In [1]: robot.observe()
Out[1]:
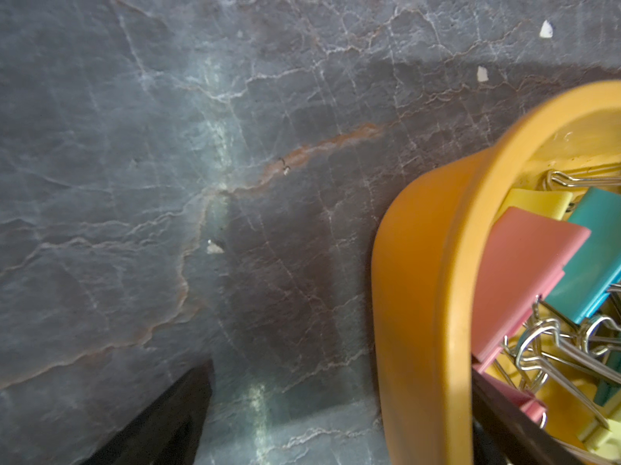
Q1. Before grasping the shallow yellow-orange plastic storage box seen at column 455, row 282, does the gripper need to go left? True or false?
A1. false

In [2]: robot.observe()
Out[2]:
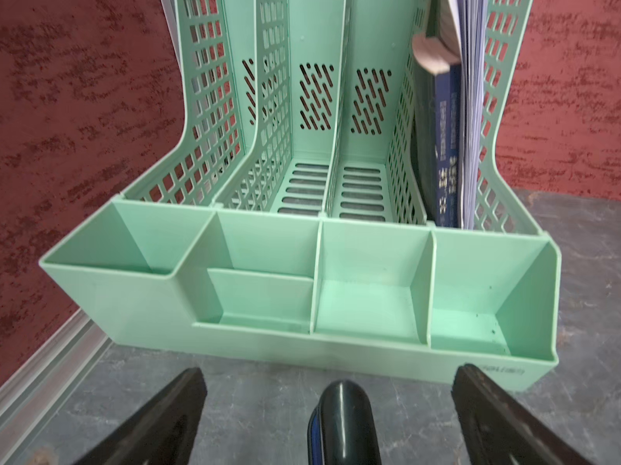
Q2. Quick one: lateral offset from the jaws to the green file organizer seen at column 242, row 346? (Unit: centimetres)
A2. left: 6.4 cm

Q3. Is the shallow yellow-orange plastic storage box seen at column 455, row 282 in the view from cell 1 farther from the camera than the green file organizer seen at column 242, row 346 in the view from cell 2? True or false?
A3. false

